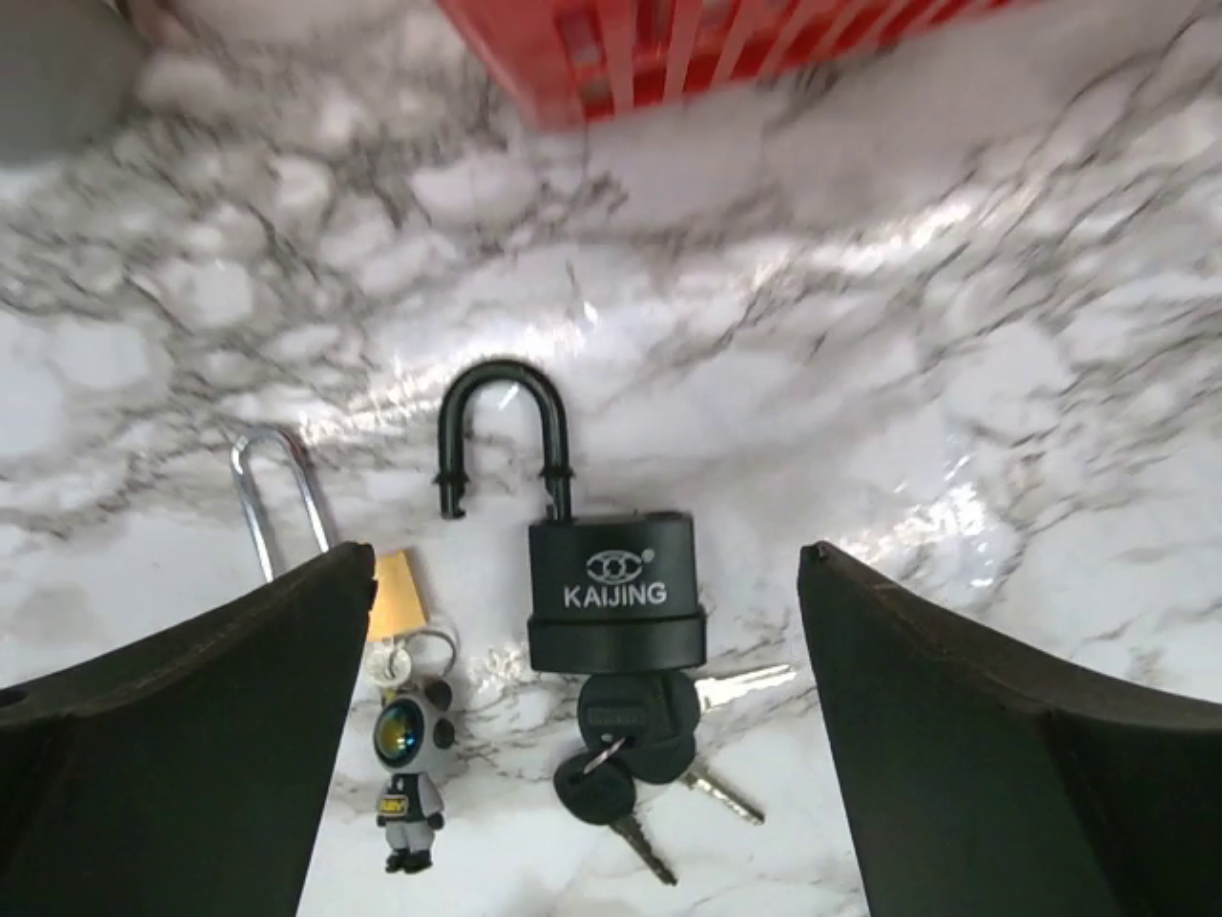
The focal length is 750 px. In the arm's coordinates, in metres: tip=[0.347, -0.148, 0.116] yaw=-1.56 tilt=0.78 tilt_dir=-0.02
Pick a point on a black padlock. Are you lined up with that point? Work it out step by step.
Black padlock: at (613, 577)
Going straight down, the gripper lands at: (589, 493)
Gap right in the picture ~ 0.008 m
Gap up in the picture ~ -0.023 m
Picture right, in the arm's axes = (cos(yaw), sin(yaw)) = (cos(-1.56), sin(-1.56)) = (0.011, -1.000)
Picture up, in the arm's axes = (-sin(yaw), cos(yaw)) = (1.000, 0.011)
Move = gap right * picture right + gap up * picture up = 0.008 * (0.011, -1.000) + (-0.023) * (1.000, 0.011) = (-0.023, -0.008) m
New position = tip + move = (0.347, -0.148) + (-0.023, -0.008) = (0.324, -0.156) m
Length of the move = sqrt((-0.023)**2 + (-0.008)**2) = 0.024 m
Lined up (within 0.02 m)? 0.024 >= 0.02, so no
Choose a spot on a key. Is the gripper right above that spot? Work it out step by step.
Key: at (596, 788)
Going straight down, the gripper lands at: (589, 493)
Gap right in the picture ~ 0.002 m
Gap up in the picture ~ -0.102 m
Picture right, in the arm's axes = (cos(yaw), sin(yaw)) = (cos(-1.56), sin(-1.56)) = (0.011, -1.000)
Picture up, in the arm's axes = (-sin(yaw), cos(yaw)) = (1.000, 0.011)
Move = gap right * picture right + gap up * picture up = 0.002 * (0.011, -1.000) + (-0.102) * (1.000, 0.011) = (-0.102, -0.003) m
New position = tip + move = (0.347, -0.148) + (-0.102, -0.003) = (0.245, -0.151) m
Length of the move = sqrt((-0.102)**2 + (-0.003)**2) = 0.102 m
Lined up (within 0.02 m)? 0.102 >= 0.02, so no
